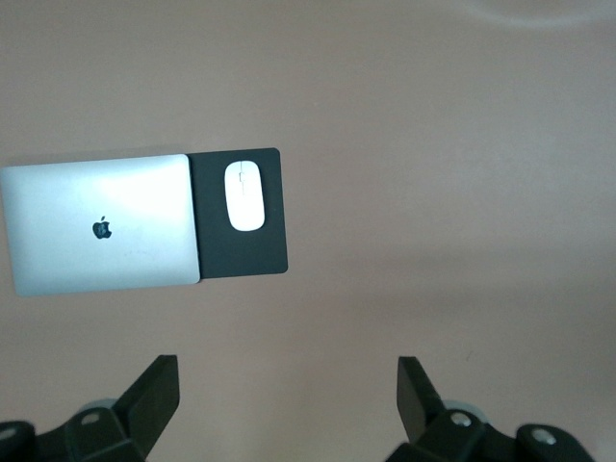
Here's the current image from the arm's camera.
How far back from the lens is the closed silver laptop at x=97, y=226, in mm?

Somewhere near 599 mm.

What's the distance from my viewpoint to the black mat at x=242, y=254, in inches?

Somewhere near 24.4 in.

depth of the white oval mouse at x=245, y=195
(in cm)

The camera is 60.8 cm from the white oval mouse at x=245, y=195.

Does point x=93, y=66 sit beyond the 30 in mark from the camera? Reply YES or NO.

NO.

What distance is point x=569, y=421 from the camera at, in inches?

Its depth is about 26.1 in.

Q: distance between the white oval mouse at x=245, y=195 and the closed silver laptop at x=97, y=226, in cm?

Somewhere around 24.4 cm.

